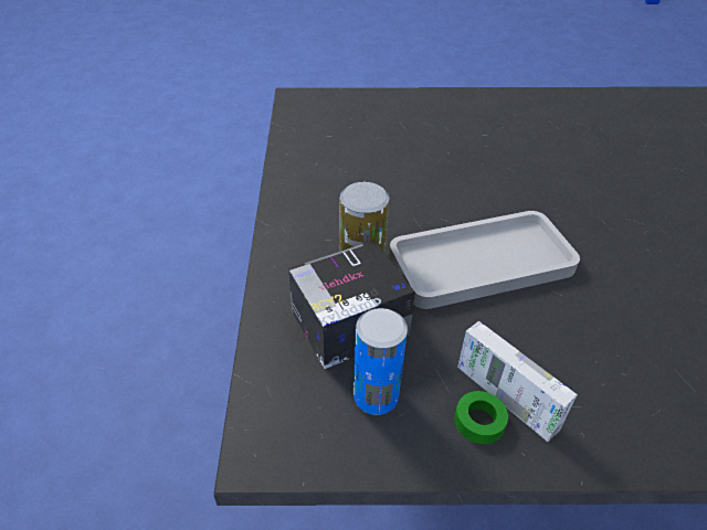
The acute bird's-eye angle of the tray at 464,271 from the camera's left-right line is 17°.
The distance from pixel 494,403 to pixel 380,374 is 14.9 cm.
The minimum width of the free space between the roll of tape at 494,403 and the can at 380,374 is 6.7 cm.
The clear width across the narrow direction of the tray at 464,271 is 10.9 cm.
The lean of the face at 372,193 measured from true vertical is 90°.
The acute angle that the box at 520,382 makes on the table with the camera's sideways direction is 49°.
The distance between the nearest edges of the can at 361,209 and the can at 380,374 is 17.6 cm.
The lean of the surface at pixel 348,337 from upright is 0°.
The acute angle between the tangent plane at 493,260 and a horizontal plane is 0°.
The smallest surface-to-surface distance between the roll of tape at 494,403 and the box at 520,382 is 0.9 cm.
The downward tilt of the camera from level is 44°.
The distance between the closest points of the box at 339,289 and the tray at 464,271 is 3.3 cm.
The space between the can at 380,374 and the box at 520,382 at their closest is 8.5 cm.
